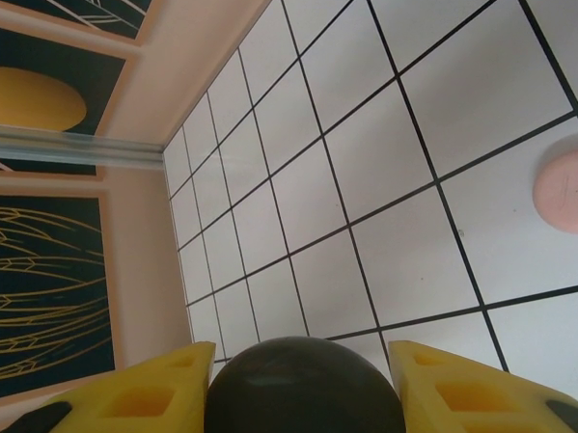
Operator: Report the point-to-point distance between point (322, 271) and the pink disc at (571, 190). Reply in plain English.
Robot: Estimated: 9.3 inches.
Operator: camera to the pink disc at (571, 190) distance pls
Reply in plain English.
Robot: About 8.3 inches from the camera.
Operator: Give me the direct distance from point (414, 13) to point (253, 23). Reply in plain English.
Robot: Best guess: 10.0 inches.
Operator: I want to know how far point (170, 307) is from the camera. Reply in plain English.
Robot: Around 27.7 inches.
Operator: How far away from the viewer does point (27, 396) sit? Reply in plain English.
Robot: Its depth is about 21.7 inches.
